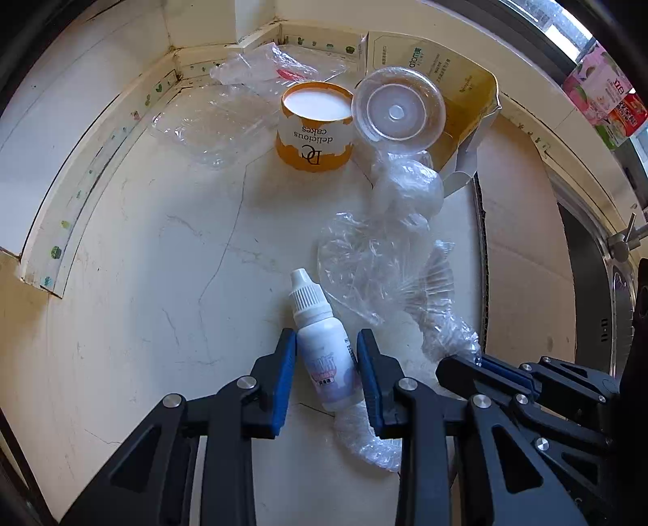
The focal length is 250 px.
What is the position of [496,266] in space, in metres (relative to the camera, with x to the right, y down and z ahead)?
(0.129, -0.006, 0.154)

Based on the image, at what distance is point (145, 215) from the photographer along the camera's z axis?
140mm

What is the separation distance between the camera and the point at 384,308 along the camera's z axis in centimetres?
12.3

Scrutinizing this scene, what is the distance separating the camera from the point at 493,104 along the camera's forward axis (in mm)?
103

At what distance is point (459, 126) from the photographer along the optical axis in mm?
177

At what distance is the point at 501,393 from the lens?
0.083 m

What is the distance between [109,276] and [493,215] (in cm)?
29.4

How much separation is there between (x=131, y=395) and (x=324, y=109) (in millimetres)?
213

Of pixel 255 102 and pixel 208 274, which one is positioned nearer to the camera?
pixel 208 274

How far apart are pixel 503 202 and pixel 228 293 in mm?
231

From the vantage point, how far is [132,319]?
0.397 ft

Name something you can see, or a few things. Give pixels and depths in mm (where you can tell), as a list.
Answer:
- long crumpled plastic bag (385, 267): 126 mm
- yellow carton (466, 101): 154 mm
- pale desk (162, 283): 130 mm
- clear clamshell tray (203, 130)
- clear lid (399, 109)
- orange cake tub (314, 126): 128 mm

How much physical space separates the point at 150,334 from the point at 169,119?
191mm

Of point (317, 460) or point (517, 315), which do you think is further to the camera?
point (517, 315)

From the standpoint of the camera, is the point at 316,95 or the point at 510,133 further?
the point at 510,133

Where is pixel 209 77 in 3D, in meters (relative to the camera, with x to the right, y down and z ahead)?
(-0.122, -0.211, 0.185)

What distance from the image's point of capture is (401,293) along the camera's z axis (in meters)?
0.122

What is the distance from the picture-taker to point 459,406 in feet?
0.220
